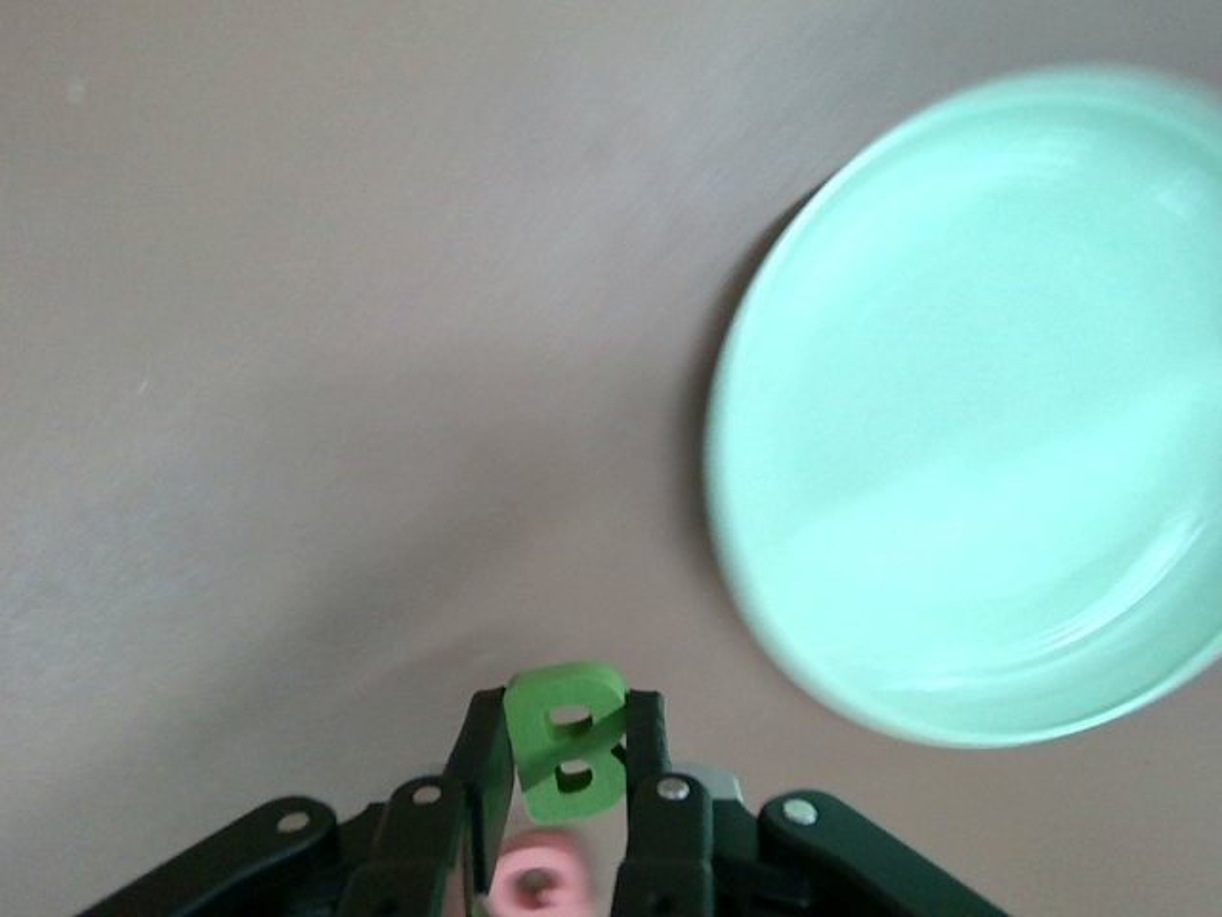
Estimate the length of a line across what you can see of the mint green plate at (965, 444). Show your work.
Real size ≈ 19.6 cm
Edge pixels: (964, 94), (964, 746)
Size in the image = 746 - 94 = 652 px
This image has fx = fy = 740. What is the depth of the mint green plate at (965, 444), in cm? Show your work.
Distance from the camera = focal length × real size / size in the image = 740 × 19.6 / 652 = 22.2 cm
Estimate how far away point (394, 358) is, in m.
0.223
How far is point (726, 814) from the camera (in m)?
0.117
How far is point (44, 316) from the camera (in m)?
0.212
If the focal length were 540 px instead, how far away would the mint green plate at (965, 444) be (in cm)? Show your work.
Distance from the camera = focal length × real size / size in the image = 540 × 19.6 / 652 = 16.2 cm
